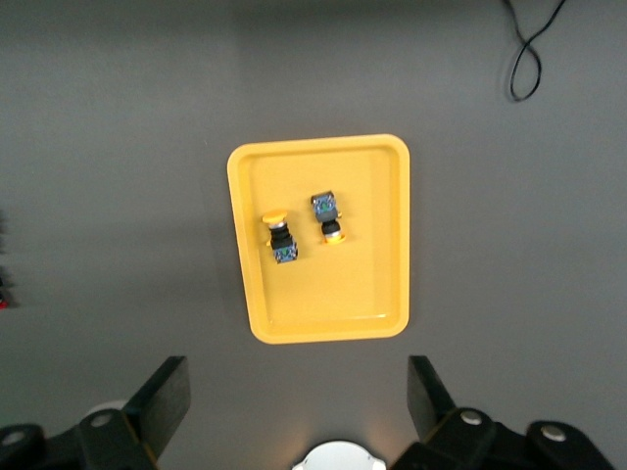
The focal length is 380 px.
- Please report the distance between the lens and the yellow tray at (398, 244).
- 59.9 cm
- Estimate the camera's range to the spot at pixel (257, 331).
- 64.6 cm
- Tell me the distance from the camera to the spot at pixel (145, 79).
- 54.5 cm
